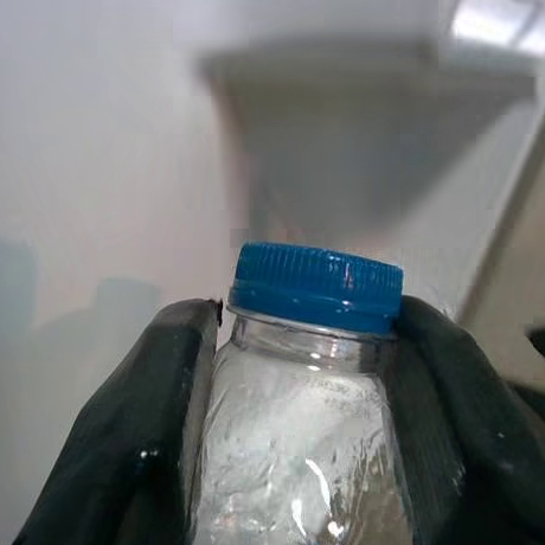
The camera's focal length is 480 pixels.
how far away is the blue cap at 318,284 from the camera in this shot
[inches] 3.2 in
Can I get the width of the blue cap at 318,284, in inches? 0.5 in
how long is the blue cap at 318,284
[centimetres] 3.0 cm
